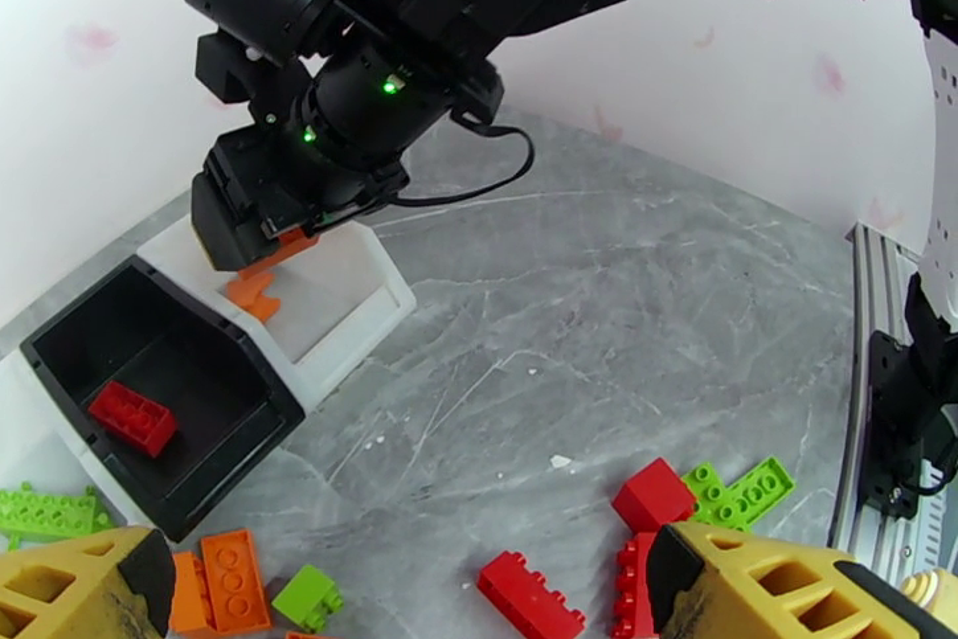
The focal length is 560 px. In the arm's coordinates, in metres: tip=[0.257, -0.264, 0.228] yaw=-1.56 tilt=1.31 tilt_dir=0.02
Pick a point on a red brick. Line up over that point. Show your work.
Red brick: at (131, 420)
Spot straight below the gripper: below the picture
Offset right in the picture ≈ -0.203 m
Offset up in the picture ≈ 0.159 m
Picture right, in the arm's axes = (cos(yaw), sin(yaw)) = (cos(-1.56), sin(-1.56)) = (0.011, -1.000)
Picture up, in the arm's axes = (-sin(yaw), cos(yaw)) = (1.000, 0.011)
Move = offset right × picture right + offset up × picture up = -0.203 × (0.011, -1.000) + 0.159 × (1.000, 0.011) = (0.157, 0.205) m
Goal = tip + move = (0.257, -0.264) + (0.157, 0.205) = (0.414, -0.059) m
Length of the move = √(0.157² + 0.205²) = 0.258 m
Already lined up (within 0.02 m)? 0.258 ≥ 0.02, so no
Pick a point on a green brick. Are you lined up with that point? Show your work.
Green brick: at (39, 513)
Spot straight below the gripper: below the picture
Offset right in the picture ≈ -0.264 m
Offset up in the picture ≈ 0.077 m
Picture right, in the arm's axes = (cos(yaw), sin(yaw)) = (cos(-1.56), sin(-1.56)) = (0.011, -1.000)
Picture up, in the arm's axes = (-sin(yaw), cos(yaw)) = (1.000, 0.011)
Move = offset right × picture right + offset up × picture up = -0.264 × (0.011, -1.000) + 0.077 × (1.000, 0.011) = (0.074, 0.265) m
Goal = tip + move = (0.257, -0.264) + (0.074, 0.265) = (0.331, 0.001) m
Length of the move = √(0.074² + 0.265²) = 0.275 m
Lined up (within 0.02 m)? 0.275 ≥ 0.02, so no
